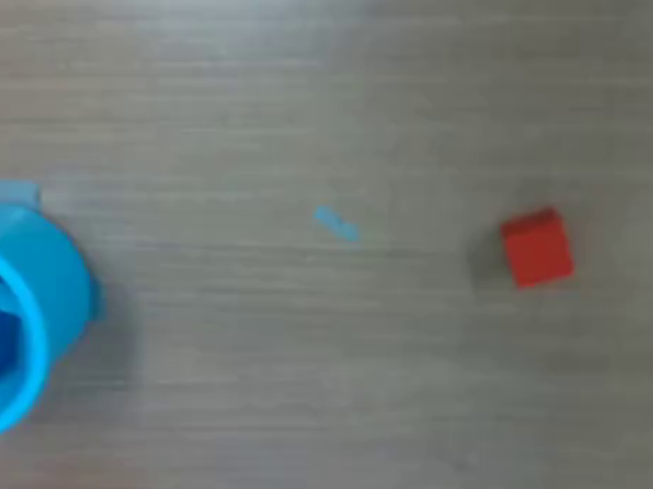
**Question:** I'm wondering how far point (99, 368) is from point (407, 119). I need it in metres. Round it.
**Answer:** 0.20 meters

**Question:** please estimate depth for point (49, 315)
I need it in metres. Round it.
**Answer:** 0.37 meters

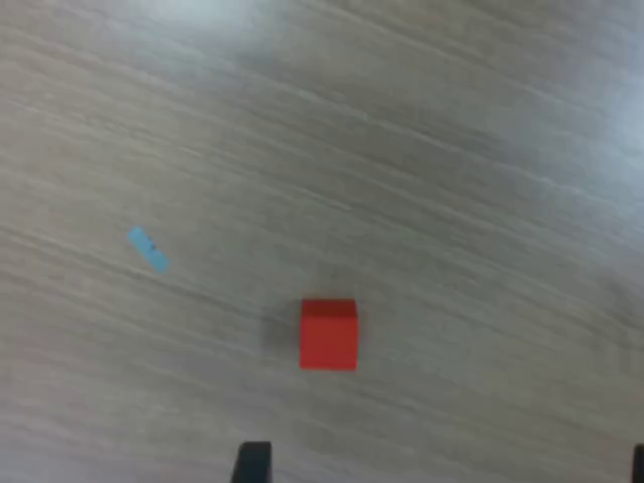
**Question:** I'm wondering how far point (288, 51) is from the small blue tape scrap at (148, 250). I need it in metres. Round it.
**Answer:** 0.11 meters

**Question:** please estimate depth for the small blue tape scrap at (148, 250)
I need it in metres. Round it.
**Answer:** 0.29 meters

